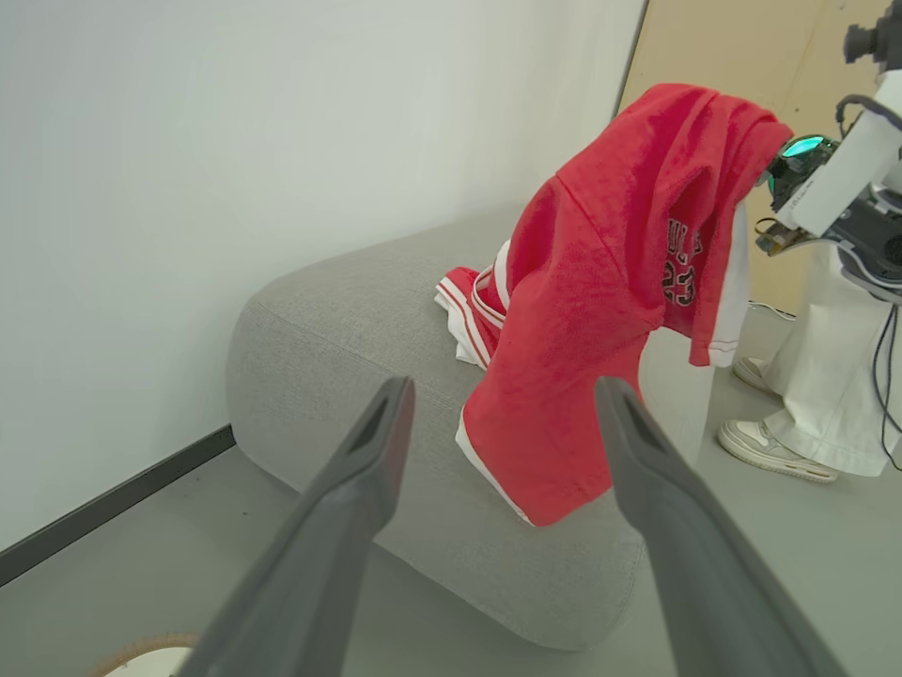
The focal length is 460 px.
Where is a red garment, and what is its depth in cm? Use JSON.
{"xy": [609, 271], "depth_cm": 26.4}
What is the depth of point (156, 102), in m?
0.446
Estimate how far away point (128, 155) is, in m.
0.443
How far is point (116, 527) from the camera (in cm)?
56.2
